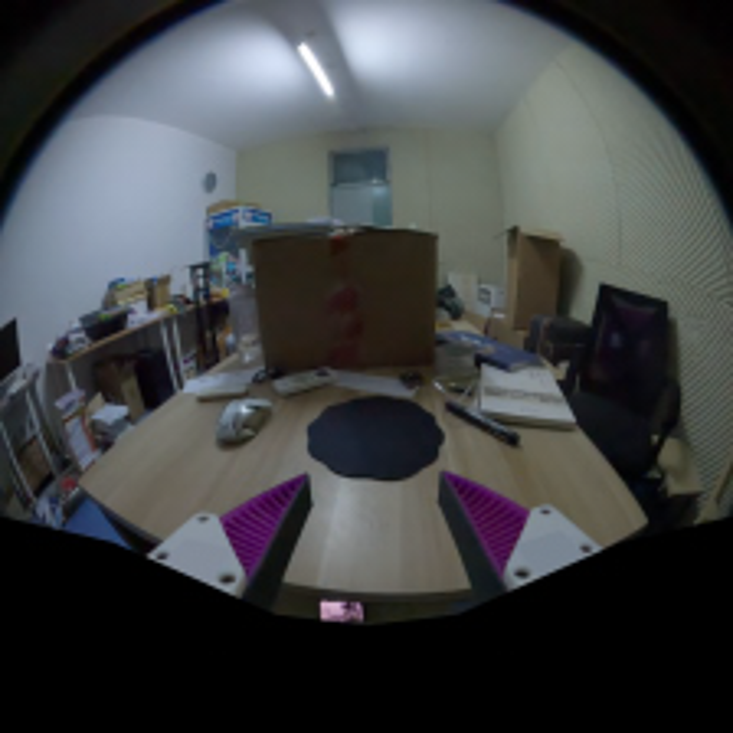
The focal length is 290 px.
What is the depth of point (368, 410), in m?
0.482
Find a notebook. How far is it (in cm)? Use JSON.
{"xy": [531, 394], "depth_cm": 47.1}
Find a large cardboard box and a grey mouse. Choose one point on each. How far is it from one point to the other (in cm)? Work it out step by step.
Large cardboard box: at (364, 296), depth ≈ 61.8 cm
Grey mouse: at (240, 420), depth ≈ 39.5 cm
Offset in the image plane ≈ 29.9 cm
Depth offset = 61.8 - 39.5 = 22.3 cm
Distance = √(offset in the image plane² + depth offset²) = √(29.9² + 22.3²) = 37.3 cm
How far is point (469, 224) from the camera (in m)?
3.381
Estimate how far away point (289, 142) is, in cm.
320.1
